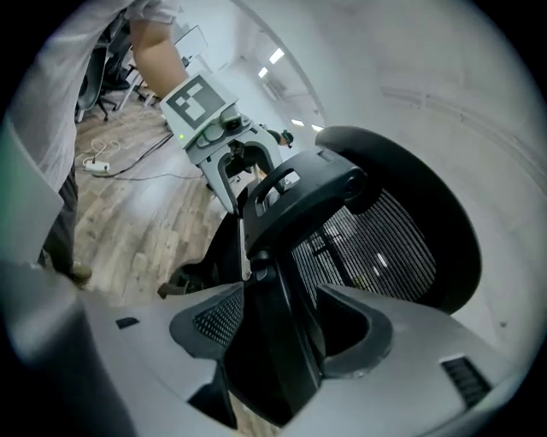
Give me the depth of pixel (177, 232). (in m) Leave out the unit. 1.25
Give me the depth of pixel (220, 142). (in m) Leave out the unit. 0.19
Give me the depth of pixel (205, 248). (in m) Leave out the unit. 1.45
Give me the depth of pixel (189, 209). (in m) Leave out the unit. 1.57
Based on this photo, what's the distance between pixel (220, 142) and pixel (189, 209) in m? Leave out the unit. 1.75
